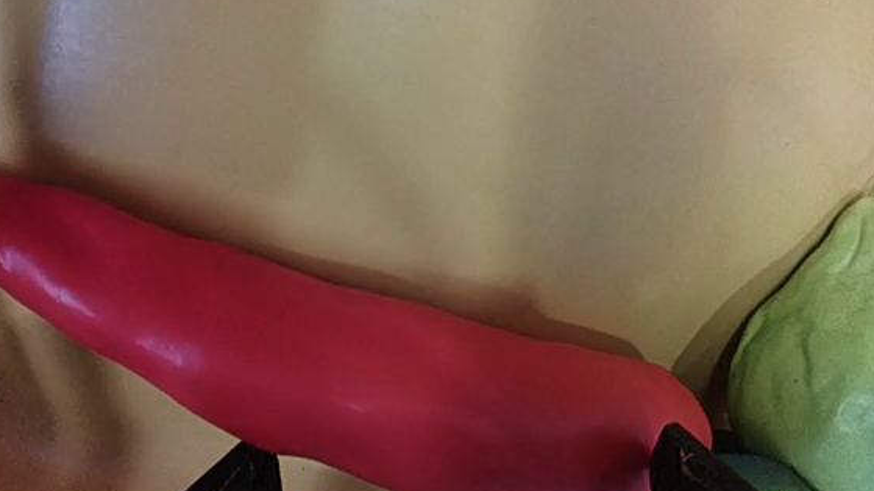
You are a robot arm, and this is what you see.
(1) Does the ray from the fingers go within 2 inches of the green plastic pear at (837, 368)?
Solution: no
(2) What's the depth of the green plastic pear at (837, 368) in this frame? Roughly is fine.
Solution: 4 inches
